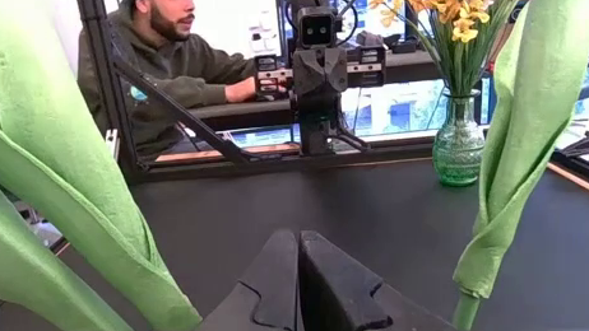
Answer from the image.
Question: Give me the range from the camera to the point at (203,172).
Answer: Approximately 30.6 inches.

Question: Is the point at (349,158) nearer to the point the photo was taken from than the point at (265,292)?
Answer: No.

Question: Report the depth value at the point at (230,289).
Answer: Approximately 16.4 inches.

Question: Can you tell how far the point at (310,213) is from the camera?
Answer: Approximately 22.7 inches.

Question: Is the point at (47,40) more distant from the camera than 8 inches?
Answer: No.

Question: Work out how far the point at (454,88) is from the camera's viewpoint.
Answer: Approximately 24.3 inches.

